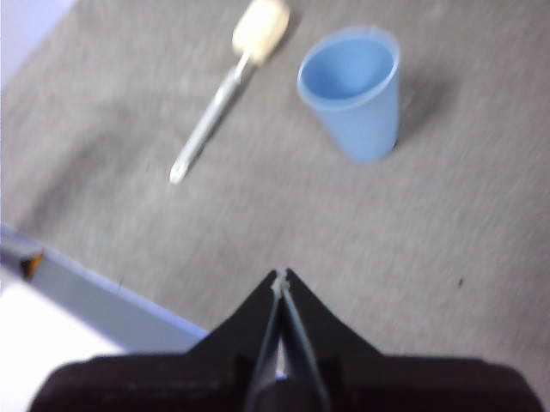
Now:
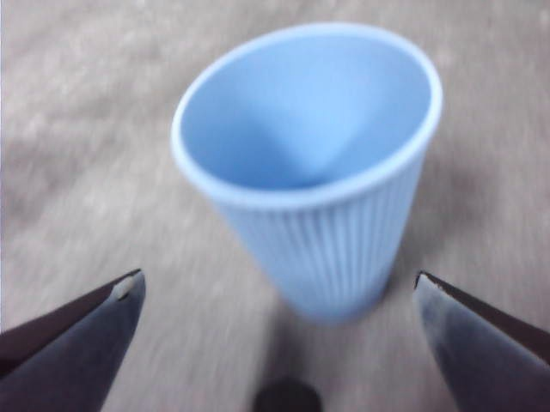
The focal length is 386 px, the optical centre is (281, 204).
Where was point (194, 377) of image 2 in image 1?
[307, 195]
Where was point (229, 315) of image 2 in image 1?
[319, 169]
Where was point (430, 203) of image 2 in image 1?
[420, 104]
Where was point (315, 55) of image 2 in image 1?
[351, 43]
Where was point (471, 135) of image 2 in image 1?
[447, 61]
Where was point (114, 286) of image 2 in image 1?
on the gripper
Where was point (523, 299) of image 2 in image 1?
[459, 145]
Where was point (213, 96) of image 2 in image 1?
[310, 69]
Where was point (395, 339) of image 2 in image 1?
[397, 169]
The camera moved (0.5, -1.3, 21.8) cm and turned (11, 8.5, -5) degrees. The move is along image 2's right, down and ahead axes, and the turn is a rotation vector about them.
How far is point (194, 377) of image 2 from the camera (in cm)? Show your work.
In image 1: (307, 195)
Lens distortion: small
Corrected for the turn = (307, 195) rotated by (-11, -8.5, 5) degrees = (247, 270)
Parallax in y = 270 - 377 = -107 px
Pixels from centre = 270 - 204 = 66 px
Depth = (focal length · move down - pixels from centre · move ahead) / parallax = (386 · (-1.3) - 66 · 21.8) / (-107) = (-501.8 - 1438.8) / (-107) = -1940.6 / (-107) = 18.1 cm
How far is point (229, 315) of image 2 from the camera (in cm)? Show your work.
In image 1: (319, 169)
Lens distortion: small
Corrected for the turn = (319, 169) rotated by (-11, -8.5, 5) degrees = (261, 244)
Parallax in y = 244 - 315 = -71 px
Pixels from centre = 244 - 204 = 40 px
Depth = (focal length · move down - pixels from centre · move ahead) / parallax = (386 · (-1.3) - 40 · 21.8) / (-71) = (-501.8 - 872) / (-71) = -1373.8 / (-71) = 19.3 cm
